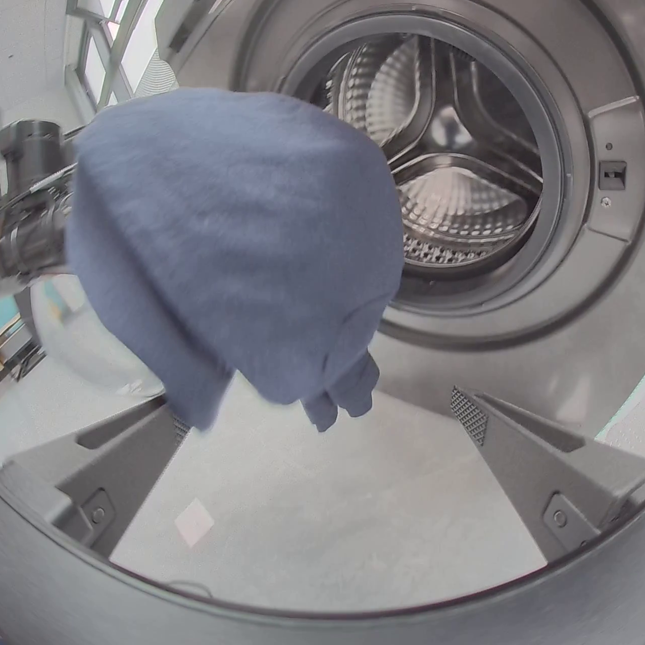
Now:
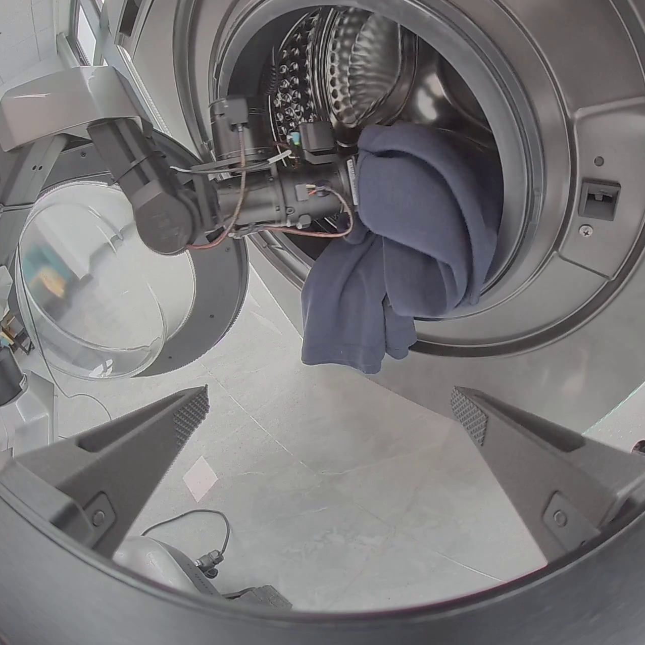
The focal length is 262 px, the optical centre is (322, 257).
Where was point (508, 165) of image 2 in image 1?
[544, 153]
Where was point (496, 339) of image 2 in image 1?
[537, 321]
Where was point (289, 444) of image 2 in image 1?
[316, 470]
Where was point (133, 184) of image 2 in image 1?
moved
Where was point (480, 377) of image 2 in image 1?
[521, 368]
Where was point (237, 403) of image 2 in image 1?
[255, 431]
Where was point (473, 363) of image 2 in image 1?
[515, 353]
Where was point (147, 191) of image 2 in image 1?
moved
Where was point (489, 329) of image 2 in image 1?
[531, 312]
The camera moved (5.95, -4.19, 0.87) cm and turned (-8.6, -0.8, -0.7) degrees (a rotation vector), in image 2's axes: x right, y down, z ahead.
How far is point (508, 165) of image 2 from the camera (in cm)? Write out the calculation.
Same point in image 1: (544, 153)
Lens distortion: too large to triangulate
Depth ≈ 12.1 cm
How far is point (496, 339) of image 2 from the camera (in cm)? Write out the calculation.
Same point in image 1: (537, 321)
Lens distortion: too large to triangulate
Depth ≈ 21.4 cm
